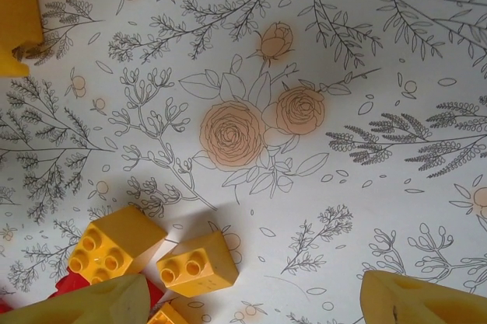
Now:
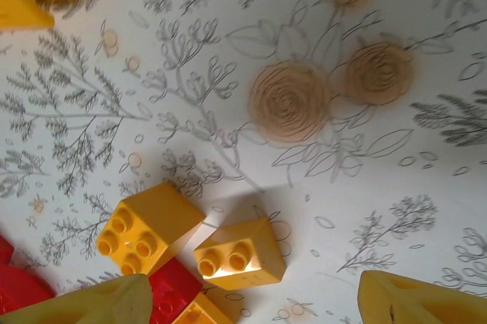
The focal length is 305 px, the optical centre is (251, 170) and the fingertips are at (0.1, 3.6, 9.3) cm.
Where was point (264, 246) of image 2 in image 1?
[217, 255]
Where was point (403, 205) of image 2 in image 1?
[327, 213]
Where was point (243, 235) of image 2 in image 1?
[197, 246]
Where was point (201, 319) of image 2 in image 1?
out of view
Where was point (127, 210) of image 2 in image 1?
[96, 230]
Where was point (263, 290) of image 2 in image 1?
[220, 296]
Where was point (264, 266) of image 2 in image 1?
[216, 271]
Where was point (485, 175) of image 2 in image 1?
[384, 187]
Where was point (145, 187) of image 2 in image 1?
[113, 210]
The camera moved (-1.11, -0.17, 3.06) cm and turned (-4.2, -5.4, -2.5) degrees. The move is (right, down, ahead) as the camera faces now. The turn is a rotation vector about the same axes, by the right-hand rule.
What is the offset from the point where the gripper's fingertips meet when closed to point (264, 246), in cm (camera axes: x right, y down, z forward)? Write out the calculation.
In image 1: (217, 255)
Lens distortion: small
Without the rotation = (217, 255) rotated by (4.2, 5.4, 2.5) degrees = (243, 230)
Parallax in x = 243 − 264 = -21 px
Pixels from centre = 243 − 251 = -8 px
Depth = (focal length × move right − pixels from centre × move ahead) ÷ parallax = (305 × (-1.11) − (-8) × 3.06) ÷ (-21) = (-338.55 − (-24.48)) ÷ (-21) = -314.07 ÷ (-21) = 15.0 cm
Right of the camera = (x − centre x) × depth ÷ focal length = (264 − 251) × 15.0 ÷ 305 = 0.6 cm
Down from the camera = (y − centre y) × depth ÷ focal length = (246 − 170) × 15.0 ÷ 305 = 3.7 cm
Offset = (right, down, depth) − fingertips = (0.6, 3.7, 15.0) − (0.1, 3.6, 9.3) = (0.5, 0.1, 5.7) cm
Would the fingertips close on that exact spot? no
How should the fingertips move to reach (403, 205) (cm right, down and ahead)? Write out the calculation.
In image 1: (327, 213)
Lens distortion: small
Without the rotation = (327, 213) rotated by (4.2, 5.4, 2.5) degrees = (356, 195)
Parallax in x = 356 − 403 = -47 px
Pixels from centre = 356 − 251 = 105 px
Depth = (focal length × move right − pixels from centre × move ahead) ÷ parallax = (305 × (-1.11) − 105 × 3.06) ÷ (-47) = (-338.55 − 321.3) ÷ (-47) = -659.85 ÷ (-47) = 14.0 cm
Right of the camera = (x − centre x) × depth ÷ focal length = (403 − 251) × 14.0 ÷ 305 = 7.0 cm
Down from the camera = (y − centre y) × depth ÷ focal length = (205 − 170) × 14.0 ÷ 305 = 1.6 cm
Offset = (right, down, depth) − fingertips = (7.0, 1.6, 14.0) − (0.1, 3.6, 9.3) = (6.9, -2.0, 4.7) cm
Would the fingertips close on that exact spot? no
